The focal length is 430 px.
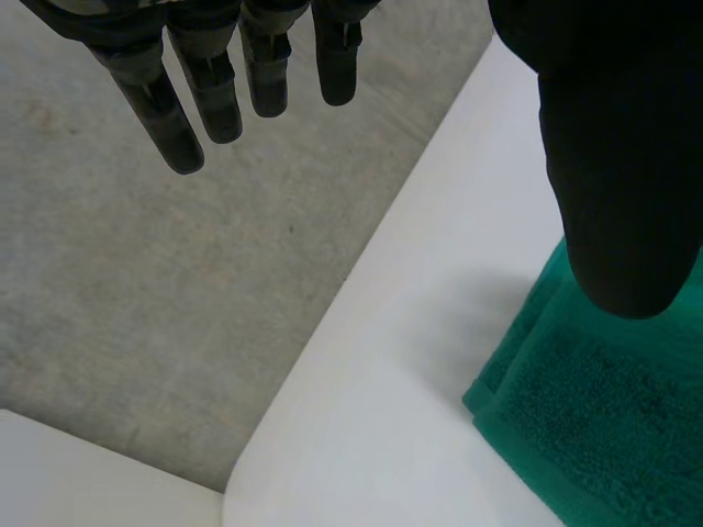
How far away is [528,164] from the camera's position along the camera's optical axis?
1.162ft

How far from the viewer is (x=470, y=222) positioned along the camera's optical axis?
0.386 metres

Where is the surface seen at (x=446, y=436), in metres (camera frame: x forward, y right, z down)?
(0.269, 0.059, 0.106)

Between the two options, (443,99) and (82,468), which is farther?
(443,99)

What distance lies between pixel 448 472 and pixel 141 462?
47.5cm

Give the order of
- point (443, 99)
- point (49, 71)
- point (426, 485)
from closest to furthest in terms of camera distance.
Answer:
point (426, 485) → point (49, 71) → point (443, 99)

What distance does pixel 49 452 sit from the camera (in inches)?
18.86

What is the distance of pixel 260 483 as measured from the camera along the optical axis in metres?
0.482

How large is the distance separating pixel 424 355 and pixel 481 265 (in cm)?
8.4

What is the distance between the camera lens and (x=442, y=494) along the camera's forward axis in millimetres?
244

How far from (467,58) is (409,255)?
33.1cm

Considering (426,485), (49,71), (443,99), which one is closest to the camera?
(426,485)

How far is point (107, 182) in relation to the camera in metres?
0.509

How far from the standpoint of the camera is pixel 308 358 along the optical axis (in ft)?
1.837

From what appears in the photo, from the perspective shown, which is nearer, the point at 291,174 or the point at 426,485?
the point at 426,485

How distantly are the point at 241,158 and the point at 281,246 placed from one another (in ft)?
0.403

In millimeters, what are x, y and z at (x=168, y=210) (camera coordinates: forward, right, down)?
(531, -227, -70)

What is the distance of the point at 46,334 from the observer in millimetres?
514

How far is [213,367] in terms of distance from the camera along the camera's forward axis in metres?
0.570

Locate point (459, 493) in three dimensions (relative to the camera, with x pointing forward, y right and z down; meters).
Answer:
(0.234, 0.059, 0.124)

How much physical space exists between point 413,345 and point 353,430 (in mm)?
91

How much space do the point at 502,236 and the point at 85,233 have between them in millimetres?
470

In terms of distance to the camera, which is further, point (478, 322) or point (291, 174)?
point (291, 174)
